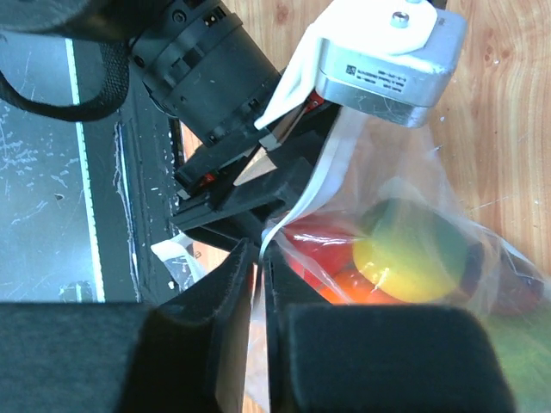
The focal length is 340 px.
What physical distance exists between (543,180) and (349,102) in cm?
20.3

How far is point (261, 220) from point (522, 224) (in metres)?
0.203

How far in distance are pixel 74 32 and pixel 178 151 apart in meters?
0.255

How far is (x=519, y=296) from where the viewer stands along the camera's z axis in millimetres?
240

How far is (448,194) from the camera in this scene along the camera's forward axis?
0.838 ft

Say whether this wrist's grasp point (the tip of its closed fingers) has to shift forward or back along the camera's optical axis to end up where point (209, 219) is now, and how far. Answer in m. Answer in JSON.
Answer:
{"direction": "forward", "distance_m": 0.023}

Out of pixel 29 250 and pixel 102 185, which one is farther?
pixel 29 250

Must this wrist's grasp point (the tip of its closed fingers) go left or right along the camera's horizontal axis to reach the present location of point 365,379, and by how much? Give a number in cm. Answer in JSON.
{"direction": "right", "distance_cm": 1.6}

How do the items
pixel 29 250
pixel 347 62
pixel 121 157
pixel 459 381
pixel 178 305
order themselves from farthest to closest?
pixel 29 250
pixel 121 157
pixel 347 62
pixel 178 305
pixel 459 381

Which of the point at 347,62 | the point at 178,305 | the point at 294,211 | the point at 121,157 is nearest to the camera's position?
the point at 178,305

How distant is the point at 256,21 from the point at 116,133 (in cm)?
19.0

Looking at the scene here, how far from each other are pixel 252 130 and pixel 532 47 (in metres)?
0.223

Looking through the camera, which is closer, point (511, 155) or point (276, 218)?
point (276, 218)

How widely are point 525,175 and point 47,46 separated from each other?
0.501 metres

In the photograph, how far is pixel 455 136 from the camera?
0.253 m

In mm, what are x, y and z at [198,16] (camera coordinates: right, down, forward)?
(-32, -82, 144)

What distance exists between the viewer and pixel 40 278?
43.2cm

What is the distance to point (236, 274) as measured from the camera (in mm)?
102

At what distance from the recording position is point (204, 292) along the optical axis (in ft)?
0.294

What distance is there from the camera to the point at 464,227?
0.820 ft

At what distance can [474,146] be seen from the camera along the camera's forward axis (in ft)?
0.818

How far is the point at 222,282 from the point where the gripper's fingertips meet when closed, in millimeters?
51

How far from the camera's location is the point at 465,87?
0.248 m

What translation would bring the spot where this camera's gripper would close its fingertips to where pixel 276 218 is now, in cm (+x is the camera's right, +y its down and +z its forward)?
(0.8, -1.3, 0.9)

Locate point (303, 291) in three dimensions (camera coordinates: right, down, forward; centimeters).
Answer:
(0.8, 2.3, 8.9)

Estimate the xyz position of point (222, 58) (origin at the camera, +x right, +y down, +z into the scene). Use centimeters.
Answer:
(-2.3, -6.6, 15.1)
